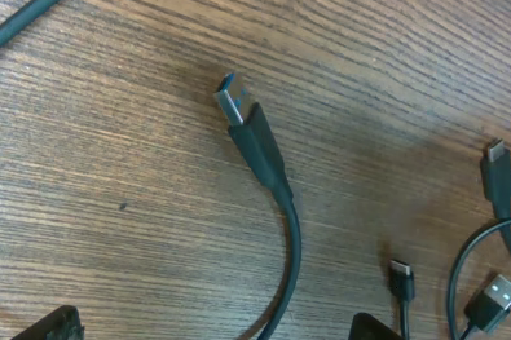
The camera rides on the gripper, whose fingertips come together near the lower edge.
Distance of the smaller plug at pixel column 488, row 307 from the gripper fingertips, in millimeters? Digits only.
186

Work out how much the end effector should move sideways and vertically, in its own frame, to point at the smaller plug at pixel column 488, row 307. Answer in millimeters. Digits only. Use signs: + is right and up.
(139, -80)

